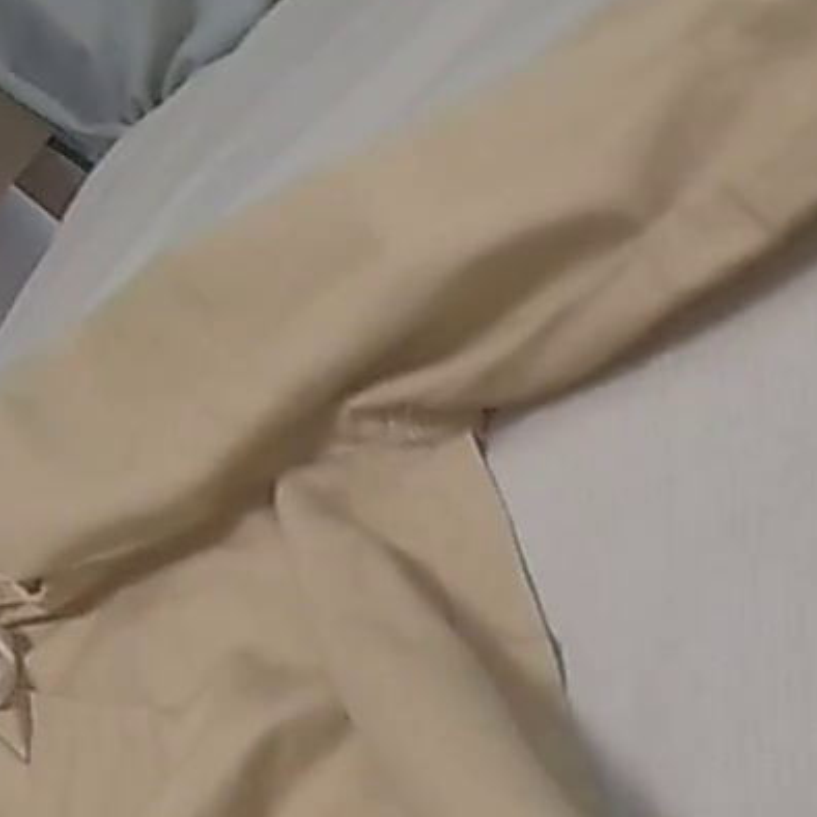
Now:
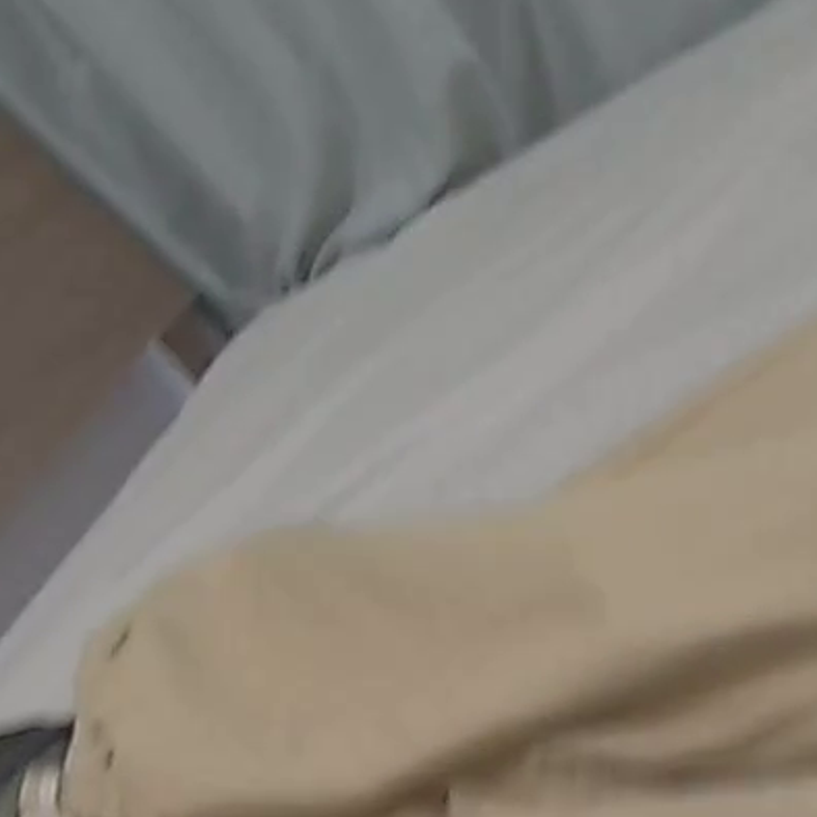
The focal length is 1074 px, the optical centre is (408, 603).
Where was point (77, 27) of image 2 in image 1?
out of view
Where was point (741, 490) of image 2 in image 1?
[499, 113]
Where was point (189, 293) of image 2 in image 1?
[43, 131]
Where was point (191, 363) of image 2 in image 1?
[53, 201]
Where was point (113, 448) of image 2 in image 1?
out of view
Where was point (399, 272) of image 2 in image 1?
[245, 72]
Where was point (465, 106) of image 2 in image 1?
out of view
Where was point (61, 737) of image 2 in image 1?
out of view
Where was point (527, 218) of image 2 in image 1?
out of view
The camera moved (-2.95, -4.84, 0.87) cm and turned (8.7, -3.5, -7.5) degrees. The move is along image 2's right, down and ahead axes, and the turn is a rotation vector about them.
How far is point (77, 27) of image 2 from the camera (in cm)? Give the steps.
Same point in image 1: out of view, so can't triangulate
Depth ≈ 121.7 cm
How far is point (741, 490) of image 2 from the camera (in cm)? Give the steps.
Same point in image 1: (499, 113)
Lens distortion: too large to triangulate
Depth ≈ 25.1 cm
